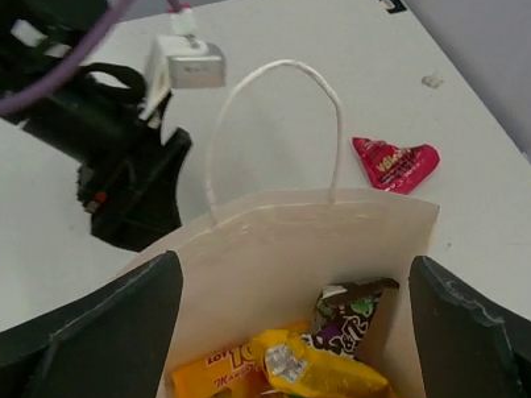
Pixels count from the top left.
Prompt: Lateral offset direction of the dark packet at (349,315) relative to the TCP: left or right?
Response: Right.

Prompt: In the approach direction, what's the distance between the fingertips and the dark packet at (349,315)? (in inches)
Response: Roughly 4.6 inches.

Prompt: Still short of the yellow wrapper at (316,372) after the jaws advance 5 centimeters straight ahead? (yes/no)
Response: Yes.

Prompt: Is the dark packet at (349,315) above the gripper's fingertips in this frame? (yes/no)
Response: No.

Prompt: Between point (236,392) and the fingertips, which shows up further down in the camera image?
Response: Point (236,392).

